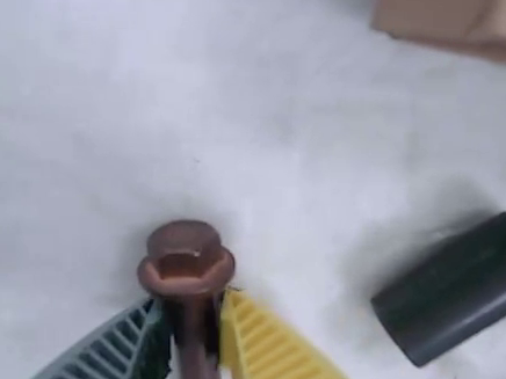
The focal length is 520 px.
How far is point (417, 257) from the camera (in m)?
0.12
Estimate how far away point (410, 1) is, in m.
0.08
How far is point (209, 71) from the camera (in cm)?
10.7
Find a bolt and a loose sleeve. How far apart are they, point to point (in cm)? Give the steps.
Bolt: at (185, 268), depth: about 11.0 cm
Loose sleeve: at (467, 301), depth: about 10.5 cm
Offset across the image: about 5.7 cm
Depth offset = 11.0 - 10.5 = 0.5 cm
Distance = sqrt(offset across the image^2 + depth offset^2) = sqrt(5.7^2 + 0.5^2) = 5.7 cm
